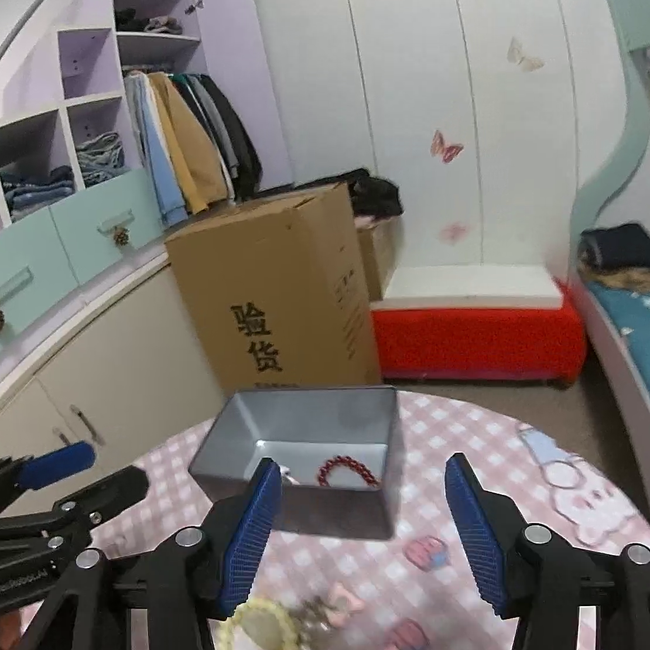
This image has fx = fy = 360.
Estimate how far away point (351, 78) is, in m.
1.03
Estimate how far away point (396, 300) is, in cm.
126.3
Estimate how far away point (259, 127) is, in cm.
115.2
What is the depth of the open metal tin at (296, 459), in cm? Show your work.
Physical size ≈ 11.5 cm
Edge pixels: (293, 533), (299, 387)
Size in pixels = sqrt((299 - 293)^2 + (533 - 387)^2) = 146 px
Depth = focal length * physical size / size in pixels = 360 * 11.5 / 146 = 28.4 cm
